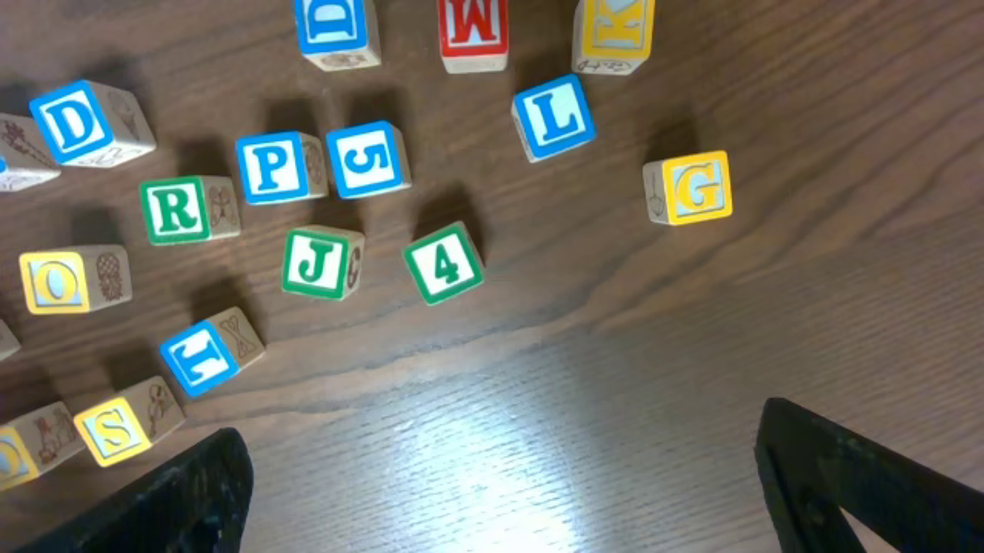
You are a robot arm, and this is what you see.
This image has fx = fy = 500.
**Question:** To keep the wooden block near (688, 182) in view, which half of the photo should you cover, the right or left?
**Answer:** left

**Question:** From the camera's view, the space between the wooden block near (688, 182) and the green-faced cube near (189, 201) lies on which side of the wooden block near (688, 182), left or right?
**Answer:** left

